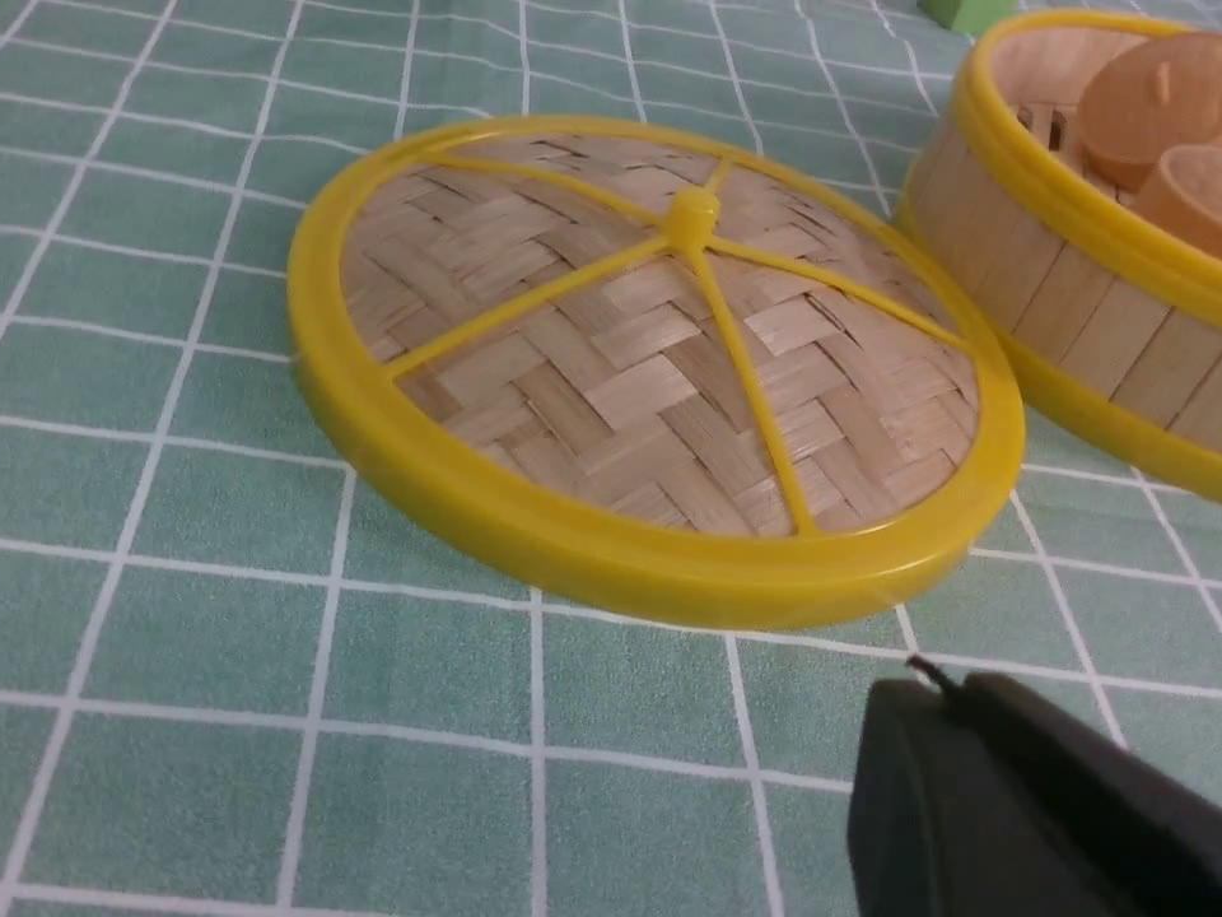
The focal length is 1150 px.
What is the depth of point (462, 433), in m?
0.279
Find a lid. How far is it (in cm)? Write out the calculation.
Pixel: (656, 377)
Edges: (296, 242), (1002, 501)
Size in pixels = √((1002 - 296)² + (501 - 242)²) = 752 px
True size ≈ 20.4 cm
Distance from the camera = focal length × true size / size in pixels = 1150 × 20.4 / 752 = 31.2 cm
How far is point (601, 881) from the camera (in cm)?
22.3
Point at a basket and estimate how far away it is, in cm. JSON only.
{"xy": [1153, 339], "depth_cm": 33.7}
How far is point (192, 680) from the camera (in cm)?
23.6
